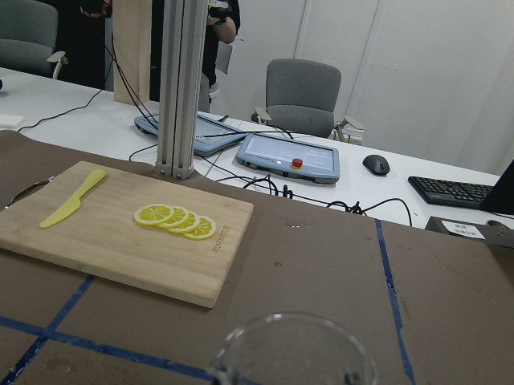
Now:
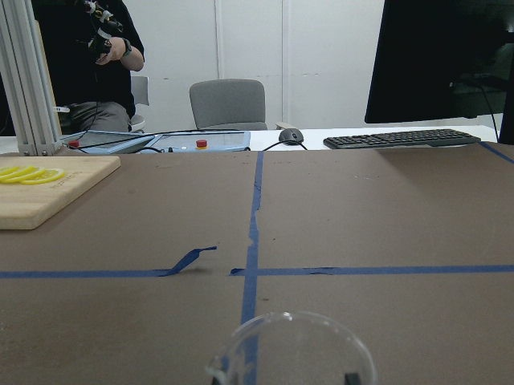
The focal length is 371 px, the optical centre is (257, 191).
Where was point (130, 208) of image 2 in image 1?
[285, 294]
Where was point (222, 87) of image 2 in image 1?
[301, 68]
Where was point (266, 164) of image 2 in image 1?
[389, 246]
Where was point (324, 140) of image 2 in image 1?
[409, 178]
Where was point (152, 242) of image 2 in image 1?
[322, 358]
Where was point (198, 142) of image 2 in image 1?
[295, 161]
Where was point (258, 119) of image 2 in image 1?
[327, 107]
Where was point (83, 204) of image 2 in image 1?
[241, 275]
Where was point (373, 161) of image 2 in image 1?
[490, 268]
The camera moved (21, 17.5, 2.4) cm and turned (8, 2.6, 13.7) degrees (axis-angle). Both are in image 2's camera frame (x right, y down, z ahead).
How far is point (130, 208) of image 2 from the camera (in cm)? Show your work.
Same point in image 1: (285, 294)
Lens distortion: small
With the camera's turn undone = (285, 294) rotated by (-8, -2.6, -13.7) degrees = (300, 343)
Parallax in x = 300 - 130 = 170 px
Pixels from centre = 300 - 257 = 43 px
Depth = (focal length · move right - pixels from centre · move ahead) / parallax = (371 · 21 - 43 · 2.4) / 170 = (7791 - 103.2) / 170 = 7687.8 / 170 = 45.2 cm
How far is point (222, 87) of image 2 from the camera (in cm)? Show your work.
Same point in image 1: (301, 68)
Lens distortion: small
With the camera's turn undone = (301, 68) rotated by (-8, -2.6, -13.7) degrees = (260, 118)
Parallax in x = 260 - 222 = 38 px
Pixels from centre = 260 - 257 = 3 px
Depth = (focal length · move right - pixels from centre · move ahead) / parallax = (371 · 21 - 3 · 2.4) / 38 = (7791 - 7.2) / 38 = 7783.8 / 38 = 204.8 cm
